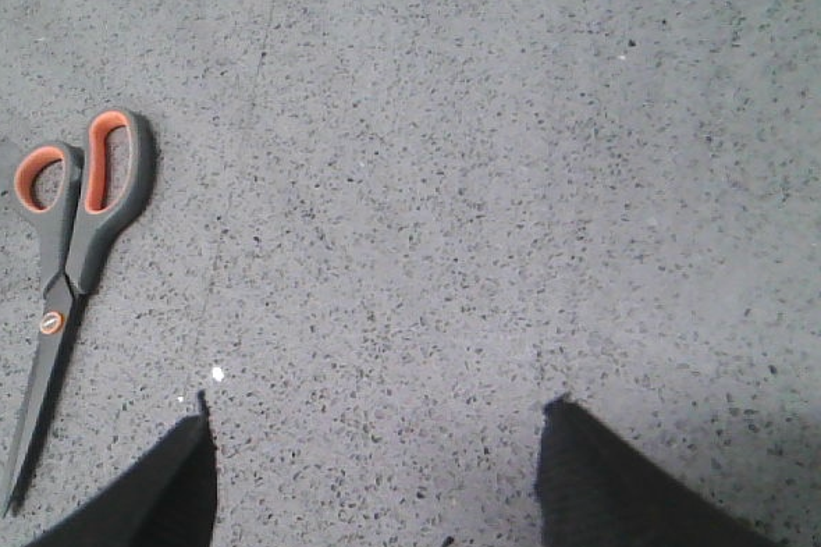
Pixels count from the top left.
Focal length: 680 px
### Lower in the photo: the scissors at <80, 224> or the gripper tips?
the gripper tips

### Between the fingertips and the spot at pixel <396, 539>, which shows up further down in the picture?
the spot at pixel <396, 539>

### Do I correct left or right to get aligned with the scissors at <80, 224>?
left

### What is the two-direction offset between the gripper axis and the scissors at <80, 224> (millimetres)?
left by 140, down by 21

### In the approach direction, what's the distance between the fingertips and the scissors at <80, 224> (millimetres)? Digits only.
215

